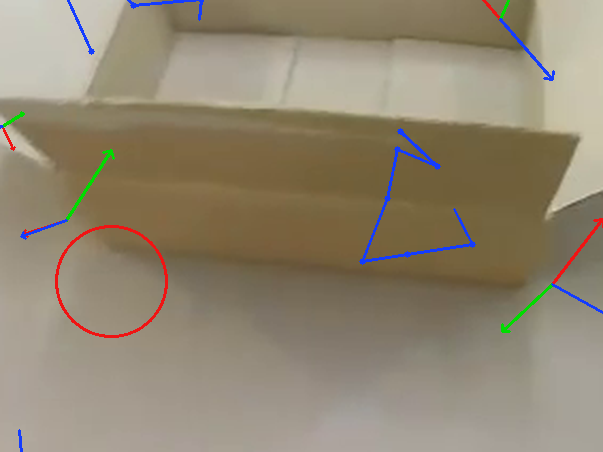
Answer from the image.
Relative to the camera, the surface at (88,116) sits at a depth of 43.9cm.
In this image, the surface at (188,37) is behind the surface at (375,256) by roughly 19.0cm.
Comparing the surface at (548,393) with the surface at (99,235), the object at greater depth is the surface at (99,235).
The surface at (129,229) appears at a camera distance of 59.4cm.
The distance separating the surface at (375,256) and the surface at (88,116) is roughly 23.8cm.
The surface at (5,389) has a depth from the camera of 58.4cm.
